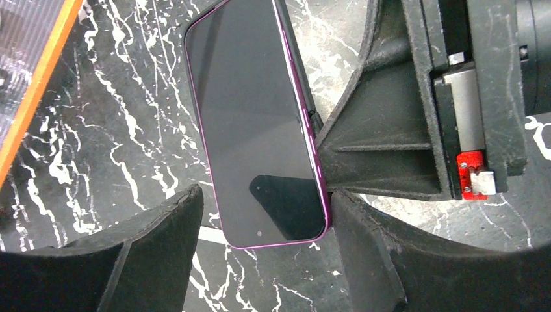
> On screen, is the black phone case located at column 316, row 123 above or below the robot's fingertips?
above
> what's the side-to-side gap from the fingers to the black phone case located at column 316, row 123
27 millimeters right
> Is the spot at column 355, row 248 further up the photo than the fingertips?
no
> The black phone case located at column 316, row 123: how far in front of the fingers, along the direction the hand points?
27 millimeters
